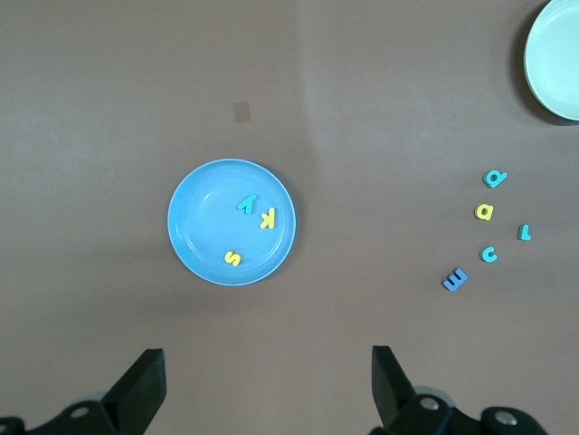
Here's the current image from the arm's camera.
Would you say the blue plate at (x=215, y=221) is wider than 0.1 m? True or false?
true
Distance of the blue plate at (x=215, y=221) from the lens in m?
0.561 m.
